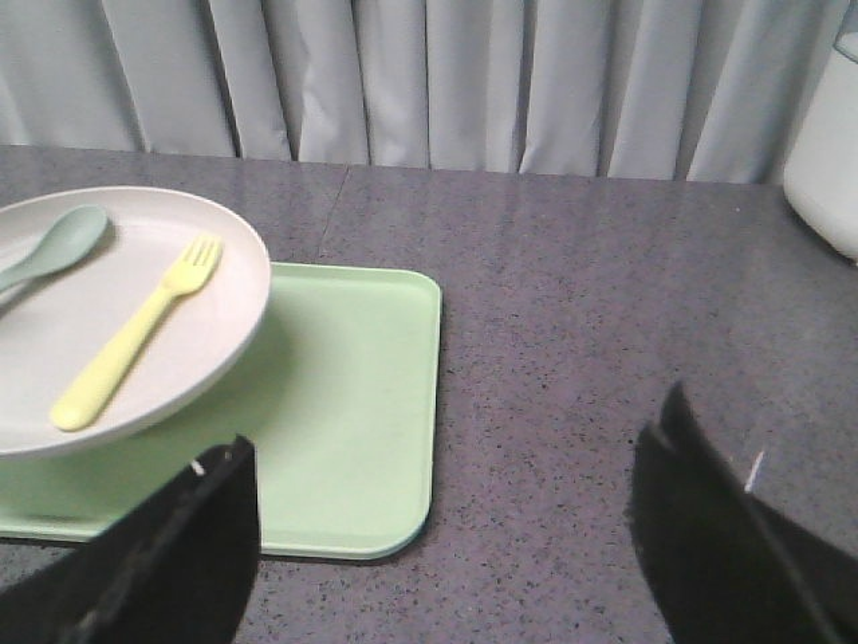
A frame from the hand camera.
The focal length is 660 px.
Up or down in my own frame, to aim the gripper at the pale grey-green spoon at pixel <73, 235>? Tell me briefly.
The gripper should go down.

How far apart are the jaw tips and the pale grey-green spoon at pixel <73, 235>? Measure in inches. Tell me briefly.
Roughly 16.3 inches.

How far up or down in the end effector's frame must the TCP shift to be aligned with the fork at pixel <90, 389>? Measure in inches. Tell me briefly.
Shift 4.1 inches down.

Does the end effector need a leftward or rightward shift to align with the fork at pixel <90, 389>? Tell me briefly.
The answer is left.

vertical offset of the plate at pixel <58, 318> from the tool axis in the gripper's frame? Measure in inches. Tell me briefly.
It's 3.4 inches down.

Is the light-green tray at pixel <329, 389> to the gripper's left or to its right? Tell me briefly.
Should be left.

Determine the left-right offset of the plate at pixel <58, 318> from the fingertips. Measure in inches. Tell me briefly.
I'd say 9.5 inches left.

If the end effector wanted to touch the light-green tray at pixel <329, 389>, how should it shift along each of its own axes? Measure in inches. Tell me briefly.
It's 2.7 inches left, 5.2 inches down and 11.4 inches forward.

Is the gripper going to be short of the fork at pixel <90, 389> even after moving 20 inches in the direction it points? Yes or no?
no

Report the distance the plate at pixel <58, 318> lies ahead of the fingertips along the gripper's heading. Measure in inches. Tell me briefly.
Approximately 11.8 inches.

